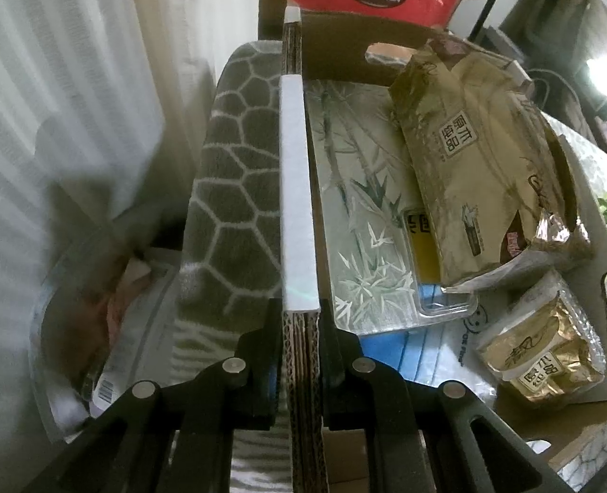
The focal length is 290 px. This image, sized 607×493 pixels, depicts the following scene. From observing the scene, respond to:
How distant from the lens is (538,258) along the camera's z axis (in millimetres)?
92

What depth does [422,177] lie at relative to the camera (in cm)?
14.0

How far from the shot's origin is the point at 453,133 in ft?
0.395

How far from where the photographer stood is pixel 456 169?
119 mm

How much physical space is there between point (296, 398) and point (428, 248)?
0.325ft

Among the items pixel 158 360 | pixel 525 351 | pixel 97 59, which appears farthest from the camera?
pixel 158 360

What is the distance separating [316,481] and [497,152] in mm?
139

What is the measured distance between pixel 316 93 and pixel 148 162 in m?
0.260

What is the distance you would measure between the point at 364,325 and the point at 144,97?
30.4cm

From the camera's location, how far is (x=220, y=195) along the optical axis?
0.153 m

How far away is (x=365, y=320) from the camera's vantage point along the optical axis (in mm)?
124

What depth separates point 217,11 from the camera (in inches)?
8.12

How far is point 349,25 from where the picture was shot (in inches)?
5.81

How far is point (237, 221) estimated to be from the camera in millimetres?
148

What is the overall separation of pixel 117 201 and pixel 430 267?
37.3cm

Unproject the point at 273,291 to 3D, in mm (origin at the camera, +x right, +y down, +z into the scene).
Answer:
(-14, 22, 138)

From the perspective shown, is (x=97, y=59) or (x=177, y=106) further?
(x=177, y=106)

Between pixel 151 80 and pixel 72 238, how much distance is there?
0.206 meters

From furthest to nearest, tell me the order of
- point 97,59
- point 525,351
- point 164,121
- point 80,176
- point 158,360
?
1. point 158,360
2. point 164,121
3. point 80,176
4. point 97,59
5. point 525,351

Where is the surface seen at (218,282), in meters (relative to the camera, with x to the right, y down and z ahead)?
(-0.041, 0.018, 0.136)

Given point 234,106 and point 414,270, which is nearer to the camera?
point 414,270

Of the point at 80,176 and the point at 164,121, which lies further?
the point at 164,121

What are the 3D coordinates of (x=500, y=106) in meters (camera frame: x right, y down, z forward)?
(0.094, -0.065, 0.104)
